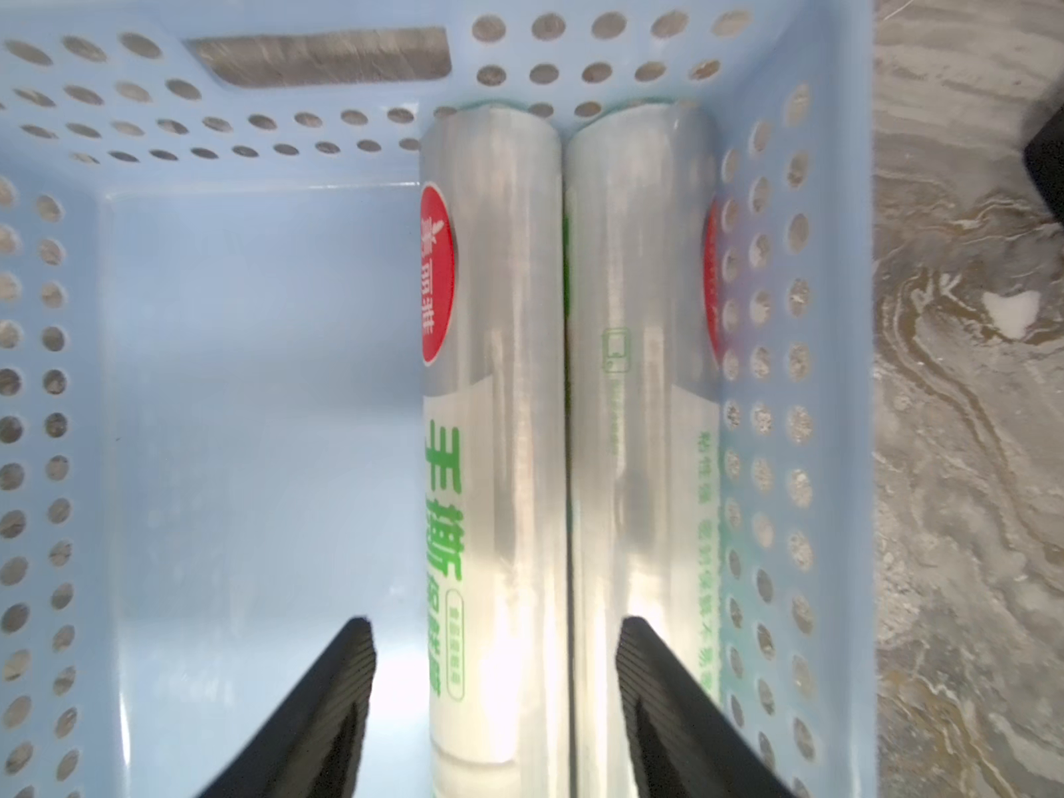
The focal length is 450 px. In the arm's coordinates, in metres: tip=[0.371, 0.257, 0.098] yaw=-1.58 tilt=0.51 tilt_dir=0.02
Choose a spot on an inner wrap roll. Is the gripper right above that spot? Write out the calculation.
Inner wrap roll: pixel (489, 413)
Going straight down, the gripper lands at: (508, 577)
Offset right in the picture ≈ -0.006 m
Offset up in the picture ≈ 0.047 m
Picture right, in the arm's axes = (cos(yaw), sin(yaw)) = (cos(-1.58), sin(-1.58)) = (-0.009, -1.000)
Picture up, in the arm's axes = (-sin(yaw), cos(yaw)) = (1.000, -0.009)
Move = offset right * picture right + offset up * picture up = -0.006 * (-0.009, -1.000) + 0.047 * (1.000, -0.009) = (0.047, 0.006) m
New position = tip + move = (0.371, 0.257) + (0.047, 0.006) = (0.418, 0.263) m
Distance to move = sqrt(0.047^2 + 0.006^2) = 0.047 m
Lined up (within 0.02 m)? 0.047 >= 0.02, so no
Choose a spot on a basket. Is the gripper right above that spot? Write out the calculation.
Basket: pixel (6, 347)
Going straight down, the gripper lands at: (508, 577)
Offset right in the picture ≈ -0.170 m
Offset up in the picture ≈ 0.065 m
Picture right, in the arm's axes = (cos(yaw), sin(yaw)) = (cos(-1.58), sin(-1.58)) = (-0.009, -1.000)
Picture up, in the arm's axes = (-sin(yaw), cos(yaw)) = (1.000, -0.009)
Move = offset right * picture right + offset up * picture up = -0.170 * (-0.009, -1.000) + 0.065 * (1.000, -0.009) = (0.067, 0.169) m
New position = tip + move = (0.371, 0.257) + (0.067, 0.169) = (0.438, 0.426) m
Distance to move = sqrt(0.067^2 + 0.169^2) = 0.182 m
Lined up (within 0.02 m)? 0.182 >= 0.02, so no
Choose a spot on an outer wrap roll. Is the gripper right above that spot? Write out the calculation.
Outer wrap roll: pixel (635, 413)
Going straight down, the gripper lands at: (508, 577)
Offset right in the picture ≈ 0.038 m
Offset up in the picture ≈ 0.047 m
Picture right, in the arm's axes = (cos(yaw), sin(yaw)) = (cos(-1.58), sin(-1.58)) = (-0.009, -1.000)
Picture up, in the arm's axes = (-sin(yaw), cos(yaw)) = (1.000, -0.009)
Move = offset right * picture right + offset up * picture up = 0.038 * (-0.009, -1.000) + 0.047 * (1.000, -0.009) = (0.047, -0.038) m
New position = tip + move = (0.371, 0.257) + (0.047, -0.038) = (0.418, 0.219) m
Distance to move = sqrt(0.047^2 + (-0.038)^2) = 0.060 m
Lined up (within 0.02 m)? 0.060 >= 0.02, so no
